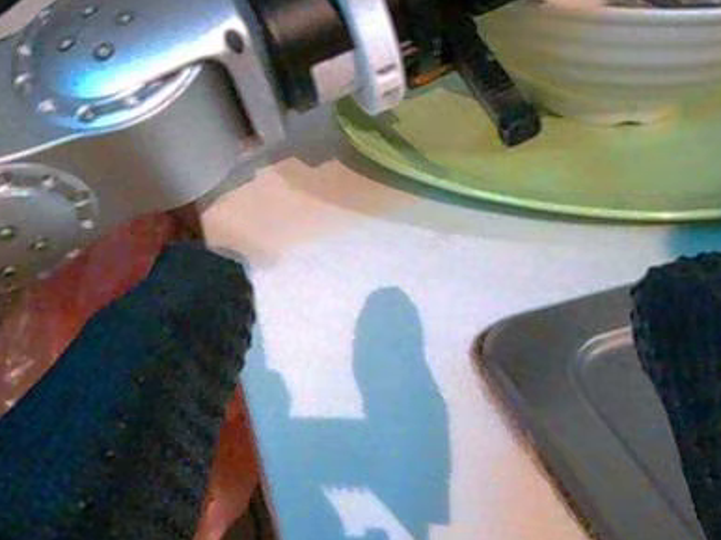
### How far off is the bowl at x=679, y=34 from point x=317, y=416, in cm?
18.6 centimetres

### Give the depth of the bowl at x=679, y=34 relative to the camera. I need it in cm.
26.1 centimetres

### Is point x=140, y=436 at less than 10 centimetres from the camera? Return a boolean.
True

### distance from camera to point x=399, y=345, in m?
0.229 metres

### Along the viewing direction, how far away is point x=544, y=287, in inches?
9.6 inches

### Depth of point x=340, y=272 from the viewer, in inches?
10.3 inches

